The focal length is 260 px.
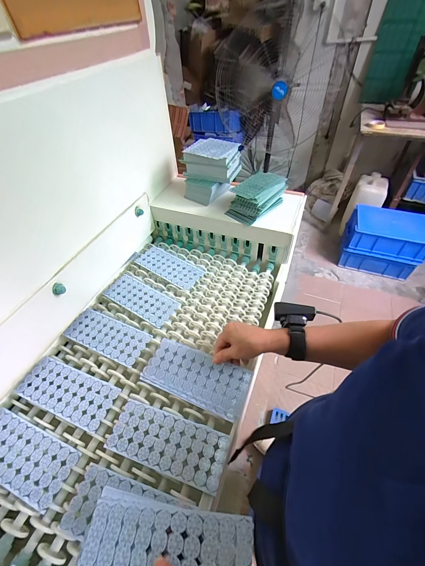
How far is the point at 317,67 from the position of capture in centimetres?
127.3

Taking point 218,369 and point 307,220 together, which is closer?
point 218,369

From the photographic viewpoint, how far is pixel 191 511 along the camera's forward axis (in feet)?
1.023

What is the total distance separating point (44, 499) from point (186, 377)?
26.7 cm

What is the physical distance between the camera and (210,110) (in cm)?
238.1

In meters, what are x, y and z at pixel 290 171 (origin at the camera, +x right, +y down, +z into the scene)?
(0.742, -1.055, 2.424)

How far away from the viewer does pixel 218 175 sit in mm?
682

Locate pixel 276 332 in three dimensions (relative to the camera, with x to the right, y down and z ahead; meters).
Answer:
(0.112, 0.087, 0.449)

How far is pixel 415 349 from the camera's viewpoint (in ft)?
0.749

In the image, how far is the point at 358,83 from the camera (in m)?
1.805

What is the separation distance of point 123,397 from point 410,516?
44.0cm

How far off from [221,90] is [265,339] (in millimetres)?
2223

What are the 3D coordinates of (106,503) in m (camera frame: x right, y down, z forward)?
(-0.133, 0.279, 0.323)

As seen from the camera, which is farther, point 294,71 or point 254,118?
point 254,118

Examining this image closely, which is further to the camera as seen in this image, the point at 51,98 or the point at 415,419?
the point at 51,98

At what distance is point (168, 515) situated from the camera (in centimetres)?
31.1

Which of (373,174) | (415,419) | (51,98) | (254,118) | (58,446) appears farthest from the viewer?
(254,118)

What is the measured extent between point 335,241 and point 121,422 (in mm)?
2288

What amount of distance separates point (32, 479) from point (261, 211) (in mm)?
673

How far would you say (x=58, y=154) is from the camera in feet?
1.999

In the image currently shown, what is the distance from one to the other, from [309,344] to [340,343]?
5.0 cm

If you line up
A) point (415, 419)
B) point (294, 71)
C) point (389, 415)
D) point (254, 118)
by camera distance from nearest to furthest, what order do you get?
1. point (415, 419)
2. point (389, 415)
3. point (294, 71)
4. point (254, 118)

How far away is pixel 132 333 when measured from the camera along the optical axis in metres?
0.562
